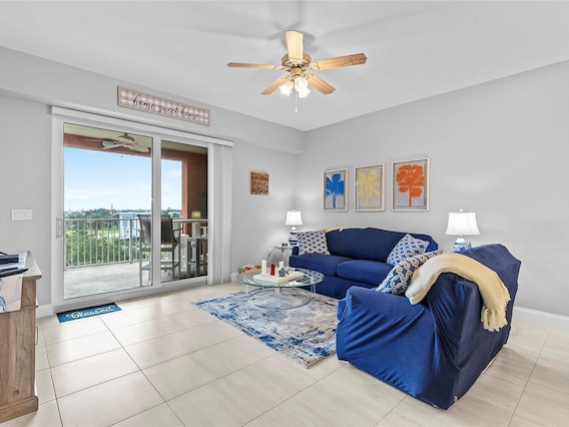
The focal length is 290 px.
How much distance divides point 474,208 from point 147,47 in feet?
13.5

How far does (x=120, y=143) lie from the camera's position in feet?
13.2

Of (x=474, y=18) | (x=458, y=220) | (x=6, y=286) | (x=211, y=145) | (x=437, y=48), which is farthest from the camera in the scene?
(x=211, y=145)

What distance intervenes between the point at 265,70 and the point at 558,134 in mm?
3217

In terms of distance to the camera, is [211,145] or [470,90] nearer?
[470,90]

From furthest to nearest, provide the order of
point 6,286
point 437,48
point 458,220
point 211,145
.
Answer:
point 211,145 > point 458,220 > point 437,48 > point 6,286

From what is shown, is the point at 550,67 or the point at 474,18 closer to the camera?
the point at 474,18

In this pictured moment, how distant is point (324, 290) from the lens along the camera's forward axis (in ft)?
13.6

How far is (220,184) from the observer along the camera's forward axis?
4879 millimetres

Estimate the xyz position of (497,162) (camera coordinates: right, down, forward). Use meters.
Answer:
(2.54, -0.60, 3.49)

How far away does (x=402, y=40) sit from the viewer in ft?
8.80

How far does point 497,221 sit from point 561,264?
0.71 meters

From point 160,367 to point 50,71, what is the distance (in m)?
3.19

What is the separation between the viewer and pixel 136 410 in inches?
70.4

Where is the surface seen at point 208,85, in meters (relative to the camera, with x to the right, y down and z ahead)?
(-0.95, -1.60, 3.69)

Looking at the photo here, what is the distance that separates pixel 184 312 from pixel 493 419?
2976 mm

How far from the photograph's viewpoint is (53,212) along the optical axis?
3.41 meters

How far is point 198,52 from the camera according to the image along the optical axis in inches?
115

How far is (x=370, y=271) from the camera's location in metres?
3.62

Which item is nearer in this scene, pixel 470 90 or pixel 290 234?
pixel 470 90

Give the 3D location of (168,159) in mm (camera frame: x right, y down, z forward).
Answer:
(-1744, -809, 4442)

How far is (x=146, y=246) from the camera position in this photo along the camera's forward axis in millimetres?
4229

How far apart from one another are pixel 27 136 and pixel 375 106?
4410mm
